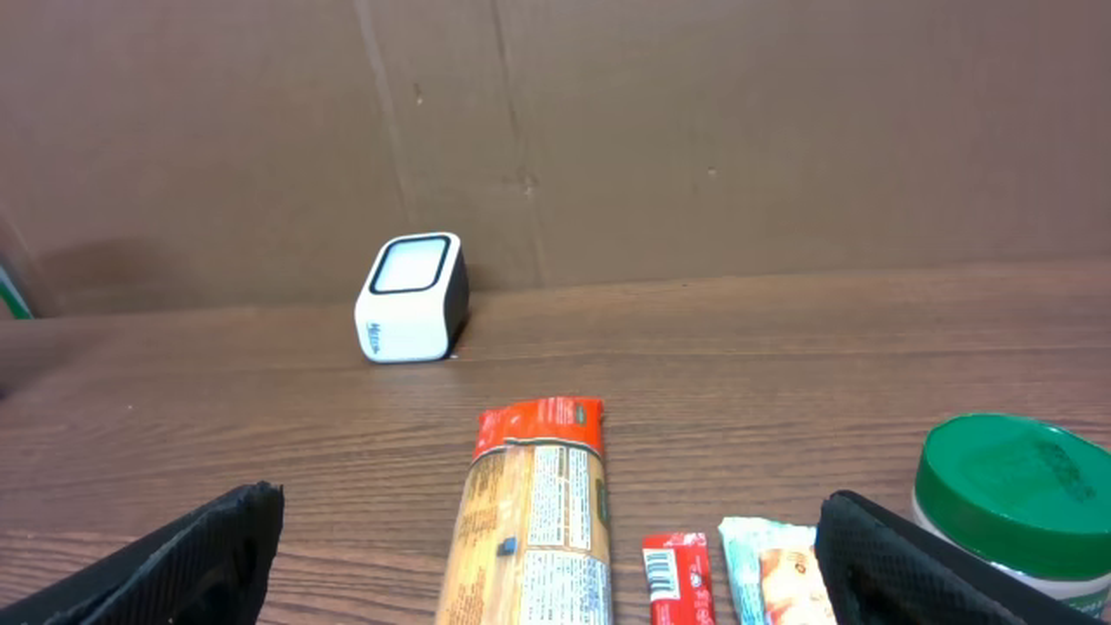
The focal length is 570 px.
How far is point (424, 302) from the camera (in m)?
0.512
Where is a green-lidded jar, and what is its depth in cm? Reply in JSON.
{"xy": [1012, 485], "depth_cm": 21.0}
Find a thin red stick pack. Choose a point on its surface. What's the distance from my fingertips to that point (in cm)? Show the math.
Where the fingertips would meet: at (549, 517), depth ≈ 9.5 cm
Thin red stick pack: at (677, 556), depth ≈ 28.8 cm
Forward = object depth - fingertip depth = 28.8 - 9.5 = 19.3 cm
Right of the fingertips ≈ 6.6 cm
Down from the fingertips ≈ 9.2 cm
Distance = sqrt(forward^2 + right^2 + down^2) = sqrt(19.3^2 + 6.6^2 + 9.2^2) = 22.4 cm
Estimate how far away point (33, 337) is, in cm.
75.8
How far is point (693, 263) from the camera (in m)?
0.604
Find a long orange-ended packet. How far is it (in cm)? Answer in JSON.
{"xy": [526, 575], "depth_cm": 26.3}
